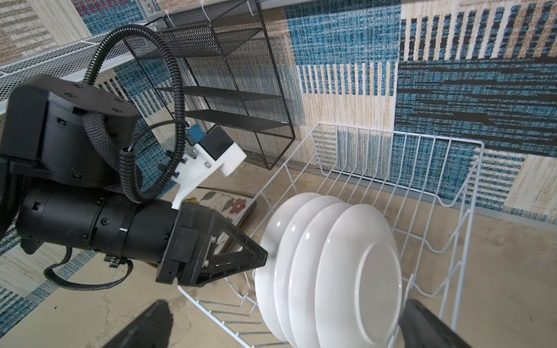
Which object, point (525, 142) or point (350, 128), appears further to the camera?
point (350, 128)

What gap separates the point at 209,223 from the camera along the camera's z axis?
0.213m

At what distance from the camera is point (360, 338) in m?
0.251

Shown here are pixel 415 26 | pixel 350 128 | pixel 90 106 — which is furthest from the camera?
pixel 350 128

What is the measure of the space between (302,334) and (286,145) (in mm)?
436

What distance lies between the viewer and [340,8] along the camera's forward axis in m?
0.417

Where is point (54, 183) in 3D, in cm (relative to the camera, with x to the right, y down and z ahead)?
(-16.9, 0.7, 18.6)

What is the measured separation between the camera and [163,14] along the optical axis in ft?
2.013

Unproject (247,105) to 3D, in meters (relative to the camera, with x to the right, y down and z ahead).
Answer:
(-0.085, -0.175, 0.668)

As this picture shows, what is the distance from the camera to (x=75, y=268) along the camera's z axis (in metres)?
0.654

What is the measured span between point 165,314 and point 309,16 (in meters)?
0.501

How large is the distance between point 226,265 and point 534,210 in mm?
548

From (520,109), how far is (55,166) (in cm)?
56.1

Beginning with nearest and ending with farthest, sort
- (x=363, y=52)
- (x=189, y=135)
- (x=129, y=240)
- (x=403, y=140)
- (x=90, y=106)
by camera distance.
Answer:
(x=90, y=106)
(x=129, y=240)
(x=189, y=135)
(x=363, y=52)
(x=403, y=140)

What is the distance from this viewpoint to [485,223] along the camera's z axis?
417 millimetres

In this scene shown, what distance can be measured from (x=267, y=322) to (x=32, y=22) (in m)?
0.725

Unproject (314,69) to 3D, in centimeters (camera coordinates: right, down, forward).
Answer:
(7.8, -20.9, 51.8)

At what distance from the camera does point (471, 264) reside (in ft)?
1.227

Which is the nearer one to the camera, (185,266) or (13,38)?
(185,266)

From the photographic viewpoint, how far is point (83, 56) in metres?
0.580

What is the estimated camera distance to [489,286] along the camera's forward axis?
0.346 meters

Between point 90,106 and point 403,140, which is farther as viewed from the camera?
point 403,140

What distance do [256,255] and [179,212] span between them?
0.308 feet
